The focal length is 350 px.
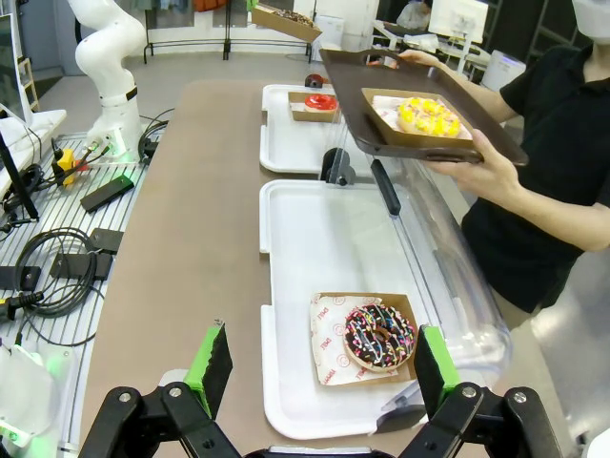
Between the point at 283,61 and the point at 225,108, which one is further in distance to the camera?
the point at 283,61

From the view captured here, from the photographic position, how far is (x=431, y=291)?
11.71 inches

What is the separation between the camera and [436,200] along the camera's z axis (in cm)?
39.6

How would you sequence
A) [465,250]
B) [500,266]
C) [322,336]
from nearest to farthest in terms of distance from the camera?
[465,250]
[322,336]
[500,266]

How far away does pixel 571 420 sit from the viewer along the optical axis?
3.916 feet

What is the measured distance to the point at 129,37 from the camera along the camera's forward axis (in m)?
0.725

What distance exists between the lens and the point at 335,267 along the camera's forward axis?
0.540m

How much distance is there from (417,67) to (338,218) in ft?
1.183

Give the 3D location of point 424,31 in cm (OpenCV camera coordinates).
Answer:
(121.5, -208.6, 293.6)

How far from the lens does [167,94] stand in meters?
2.906

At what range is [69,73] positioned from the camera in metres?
3.305

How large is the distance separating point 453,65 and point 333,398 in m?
3.539

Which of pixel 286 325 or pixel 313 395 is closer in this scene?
pixel 313 395

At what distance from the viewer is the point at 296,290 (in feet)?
1.647

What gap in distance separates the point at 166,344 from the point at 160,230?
220 millimetres

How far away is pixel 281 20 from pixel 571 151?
1.899 feet

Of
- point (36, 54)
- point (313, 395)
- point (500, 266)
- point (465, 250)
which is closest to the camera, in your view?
point (465, 250)

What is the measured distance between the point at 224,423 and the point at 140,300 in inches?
8.66

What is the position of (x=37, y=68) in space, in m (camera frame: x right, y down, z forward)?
(-3.275, -2.052, 2.940)

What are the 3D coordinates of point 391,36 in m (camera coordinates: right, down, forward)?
(0.807, -1.870, 2.797)

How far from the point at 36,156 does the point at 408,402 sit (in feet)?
4.018

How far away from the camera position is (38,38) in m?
2.731

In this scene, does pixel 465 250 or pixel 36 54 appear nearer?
pixel 465 250
